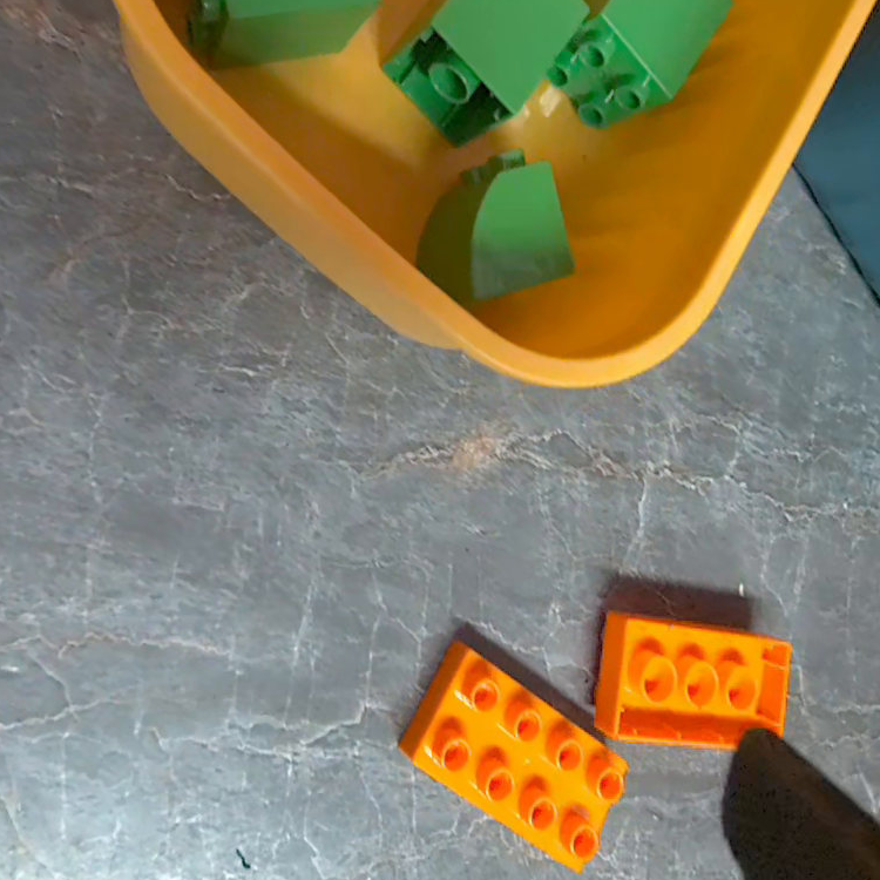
Q1. To get to the studs-up orange brick at pixel 489,740, must the orange lego at pixel 692,688 move right or left in the picture?
A1. Left

Q2. From what you can see, is the studs-up orange brick at pixel 489,740 narrow enough to fit between fingers opened to 7.7 cm? (Y/N)
A2. Y

